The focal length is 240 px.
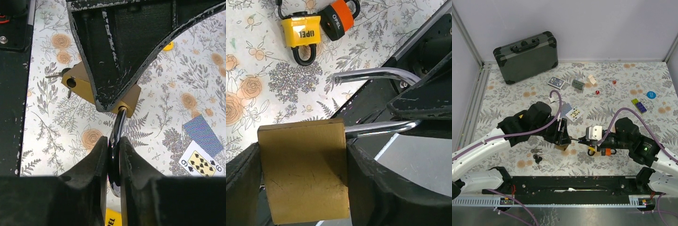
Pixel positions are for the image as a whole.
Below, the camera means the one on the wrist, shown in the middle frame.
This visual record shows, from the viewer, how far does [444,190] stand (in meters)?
0.605

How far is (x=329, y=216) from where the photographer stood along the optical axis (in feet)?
0.470

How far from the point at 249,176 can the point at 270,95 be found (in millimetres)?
225

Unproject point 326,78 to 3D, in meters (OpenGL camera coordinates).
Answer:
(-0.020, 0.051, -0.359)

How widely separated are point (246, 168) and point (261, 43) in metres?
0.237

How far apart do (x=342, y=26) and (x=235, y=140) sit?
214 millimetres

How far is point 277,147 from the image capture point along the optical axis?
0.425 feet

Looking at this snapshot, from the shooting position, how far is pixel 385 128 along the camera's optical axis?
14.3cm

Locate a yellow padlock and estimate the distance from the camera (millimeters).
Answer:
(301, 30), 296 millimeters

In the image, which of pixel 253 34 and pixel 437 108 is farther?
pixel 253 34

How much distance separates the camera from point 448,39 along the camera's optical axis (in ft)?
1.387

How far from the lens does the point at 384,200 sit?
0.247 ft

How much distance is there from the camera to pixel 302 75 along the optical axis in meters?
0.335

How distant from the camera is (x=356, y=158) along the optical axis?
0.116 m

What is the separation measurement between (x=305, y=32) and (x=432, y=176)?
17.43 inches

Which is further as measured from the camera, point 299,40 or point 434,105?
point 299,40

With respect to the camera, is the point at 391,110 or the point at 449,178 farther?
the point at 449,178

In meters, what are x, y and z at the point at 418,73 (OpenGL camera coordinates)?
(0.144, 0.072, -0.456)
